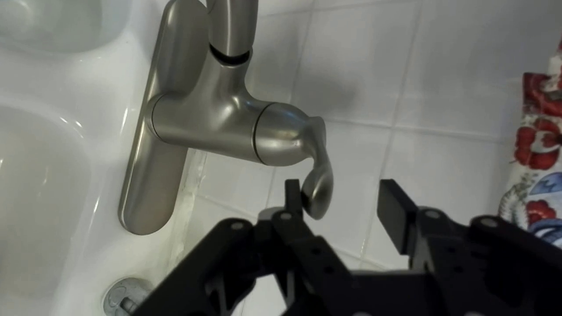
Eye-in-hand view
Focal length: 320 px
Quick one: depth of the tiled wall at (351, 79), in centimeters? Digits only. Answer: 29.4
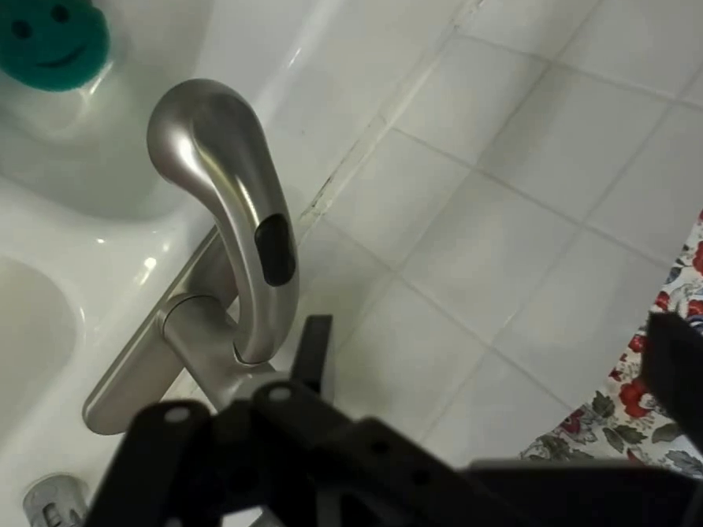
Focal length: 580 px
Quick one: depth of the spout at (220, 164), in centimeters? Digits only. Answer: 25.9
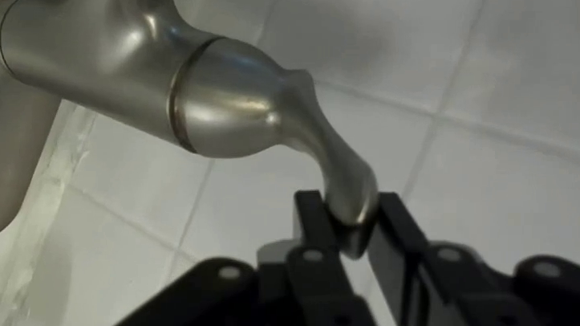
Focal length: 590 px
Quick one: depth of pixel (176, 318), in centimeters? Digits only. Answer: 10.5
